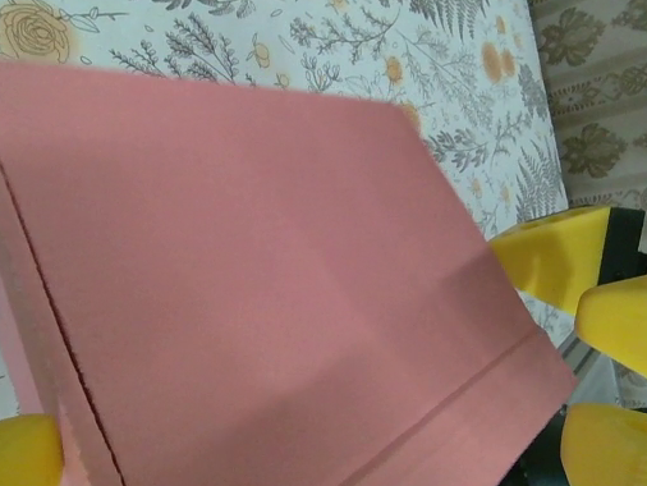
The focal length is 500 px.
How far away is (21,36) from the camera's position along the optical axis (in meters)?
0.19

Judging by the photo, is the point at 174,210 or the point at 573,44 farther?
the point at 573,44

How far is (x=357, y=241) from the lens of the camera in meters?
0.16

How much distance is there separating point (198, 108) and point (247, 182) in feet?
0.09

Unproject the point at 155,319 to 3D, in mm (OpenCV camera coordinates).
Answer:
(-34, 15, 99)

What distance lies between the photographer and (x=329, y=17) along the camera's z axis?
12.78 inches

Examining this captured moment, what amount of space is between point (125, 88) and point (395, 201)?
0.348ft

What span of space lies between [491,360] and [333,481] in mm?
91

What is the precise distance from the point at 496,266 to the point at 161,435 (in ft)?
0.56

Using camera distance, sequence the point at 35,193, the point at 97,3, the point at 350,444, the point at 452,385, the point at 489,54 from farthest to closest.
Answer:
the point at 489,54 > the point at 97,3 > the point at 452,385 > the point at 350,444 > the point at 35,193

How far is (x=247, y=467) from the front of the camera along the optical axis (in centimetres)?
10.1

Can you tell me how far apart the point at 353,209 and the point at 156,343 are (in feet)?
0.30

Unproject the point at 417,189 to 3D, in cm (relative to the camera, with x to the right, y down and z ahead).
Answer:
(3.9, -2.2, 20.9)

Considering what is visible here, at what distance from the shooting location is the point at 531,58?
0.58 meters

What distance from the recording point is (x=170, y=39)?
0.24 metres

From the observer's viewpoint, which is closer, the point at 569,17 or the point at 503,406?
the point at 503,406

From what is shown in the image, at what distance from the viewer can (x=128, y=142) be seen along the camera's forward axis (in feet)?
0.39

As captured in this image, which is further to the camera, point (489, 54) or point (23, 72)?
point (489, 54)

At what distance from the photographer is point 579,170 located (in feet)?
2.12

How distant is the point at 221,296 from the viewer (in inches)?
4.41

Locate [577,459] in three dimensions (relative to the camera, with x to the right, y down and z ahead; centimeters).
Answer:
(4.6, 3.9, 9.1)

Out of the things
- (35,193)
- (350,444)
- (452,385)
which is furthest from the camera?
(452,385)

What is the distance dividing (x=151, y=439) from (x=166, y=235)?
43 mm
